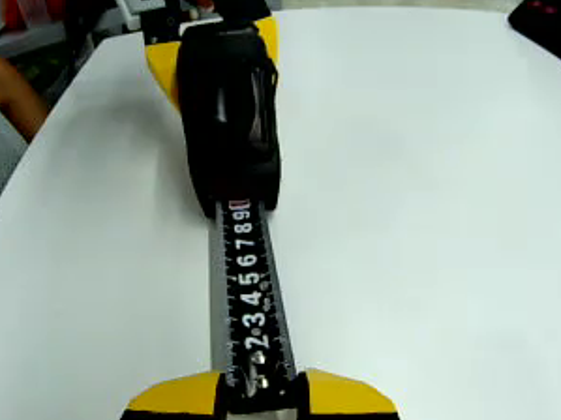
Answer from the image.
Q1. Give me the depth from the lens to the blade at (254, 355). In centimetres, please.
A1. 12 centimetres

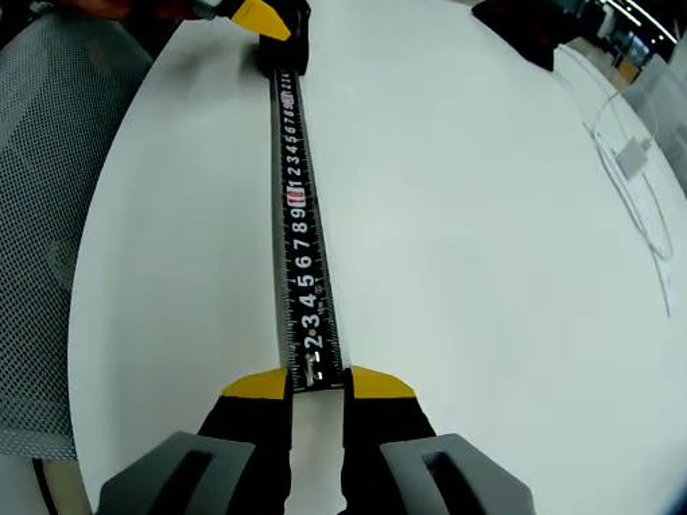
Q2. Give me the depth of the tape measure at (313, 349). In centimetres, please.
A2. 11 centimetres

